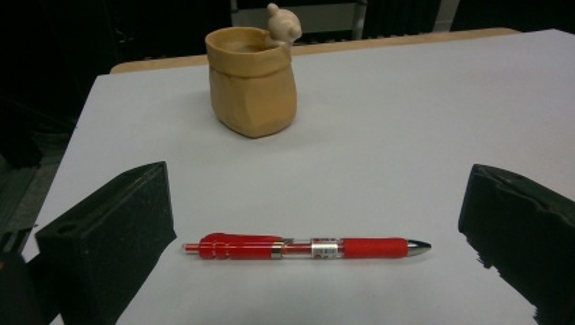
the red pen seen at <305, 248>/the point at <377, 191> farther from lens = point at <377, 191>
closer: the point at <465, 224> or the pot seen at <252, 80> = point at <465, 224>
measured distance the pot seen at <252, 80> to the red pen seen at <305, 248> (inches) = 5.6
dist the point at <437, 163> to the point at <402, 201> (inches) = 2.5
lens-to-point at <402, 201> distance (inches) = 8.6
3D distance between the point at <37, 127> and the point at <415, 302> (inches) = 61.2
